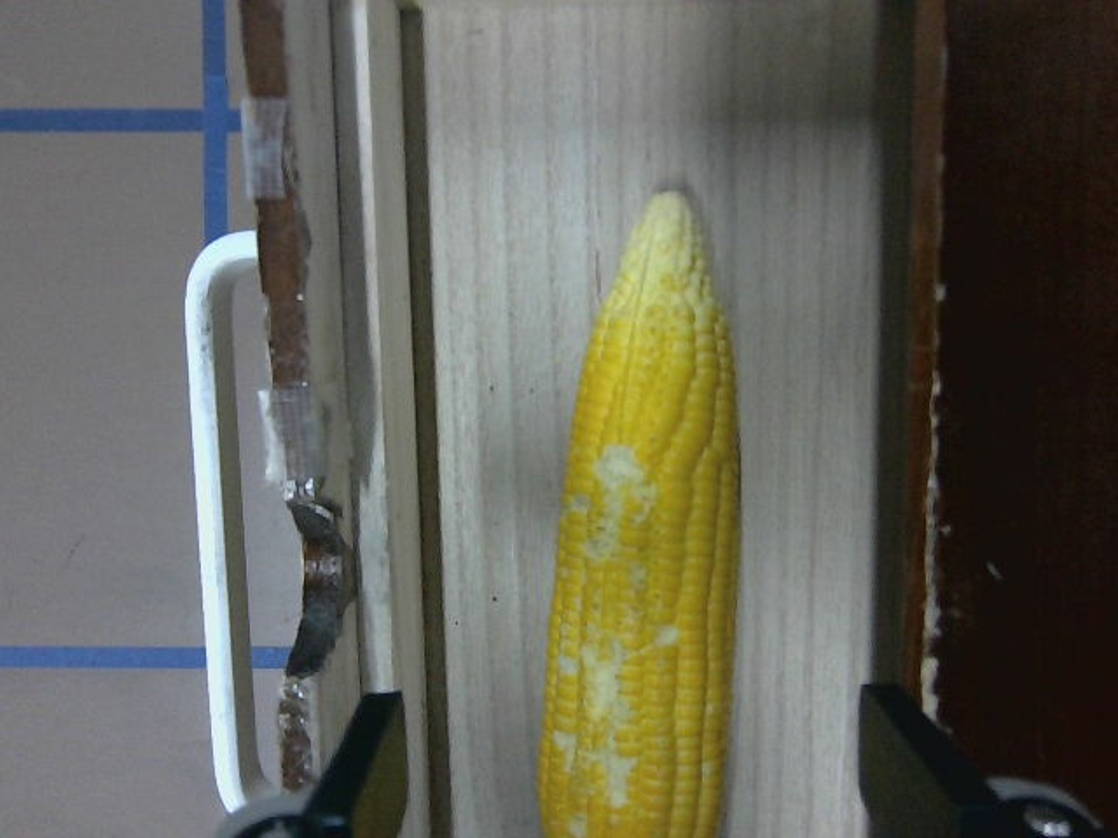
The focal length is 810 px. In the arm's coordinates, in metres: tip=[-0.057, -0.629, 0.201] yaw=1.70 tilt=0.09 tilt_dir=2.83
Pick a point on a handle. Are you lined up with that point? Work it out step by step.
Handle: pixel (227, 261)
Spot straight below the gripper: (608, 644)
Offset right in the picture ≈ -0.097 m
Offset up in the picture ≈ 0.100 m
Picture right, in the arm's axes = (cos(yaw), sin(yaw)) = (cos(1.70), sin(1.70)) = (-0.129, 0.992)
Picture up, in the arm's axes = (-sin(yaw), cos(yaw)) = (-0.992, -0.129)
Move = offset right * picture right + offset up * picture up = -0.097 * (-0.129, 0.992) + 0.100 * (-0.992, -0.129) = (-0.087, -0.109) m
New position = tip + move = (-0.057, -0.629) + (-0.087, -0.109) = (-0.144, -0.738) m
Distance to move = sqrt((-0.087)^2 + (-0.109)^2) = 0.139 m
Lined up (within 0.02 m)? 0.139 >= 0.02, so no
